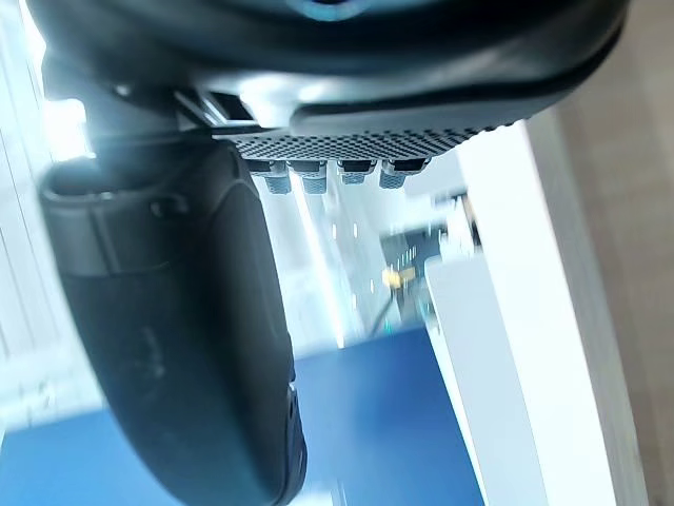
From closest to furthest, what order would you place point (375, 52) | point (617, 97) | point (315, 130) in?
point (375, 52), point (315, 130), point (617, 97)

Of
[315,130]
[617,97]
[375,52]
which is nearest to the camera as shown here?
[375,52]

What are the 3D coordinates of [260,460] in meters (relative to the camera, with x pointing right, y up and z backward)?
(-0.019, -0.047, -0.073)

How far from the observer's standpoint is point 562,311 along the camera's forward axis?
186 millimetres

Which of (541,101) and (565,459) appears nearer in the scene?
(541,101)

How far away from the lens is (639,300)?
0.618 feet

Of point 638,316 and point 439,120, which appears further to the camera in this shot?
point 638,316

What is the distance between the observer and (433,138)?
0.077 meters

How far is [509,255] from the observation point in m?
0.199

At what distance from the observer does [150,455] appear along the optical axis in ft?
0.220

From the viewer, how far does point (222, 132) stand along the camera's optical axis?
0.209 feet

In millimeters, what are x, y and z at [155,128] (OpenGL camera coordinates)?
(-31, 21, -52)

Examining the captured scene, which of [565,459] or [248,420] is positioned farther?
[565,459]

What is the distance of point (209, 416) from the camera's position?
0.065 metres

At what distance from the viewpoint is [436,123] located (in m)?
0.067

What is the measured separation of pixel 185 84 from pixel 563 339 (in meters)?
0.222

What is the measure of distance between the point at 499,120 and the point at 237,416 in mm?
83

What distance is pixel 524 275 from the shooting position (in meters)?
0.196

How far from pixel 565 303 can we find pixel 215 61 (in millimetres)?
210

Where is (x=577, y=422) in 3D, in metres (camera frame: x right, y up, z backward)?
(0.142, -0.101, -0.191)

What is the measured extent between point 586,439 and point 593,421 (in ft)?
0.046

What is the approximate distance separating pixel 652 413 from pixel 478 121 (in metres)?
0.241

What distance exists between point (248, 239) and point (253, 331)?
0.020 metres
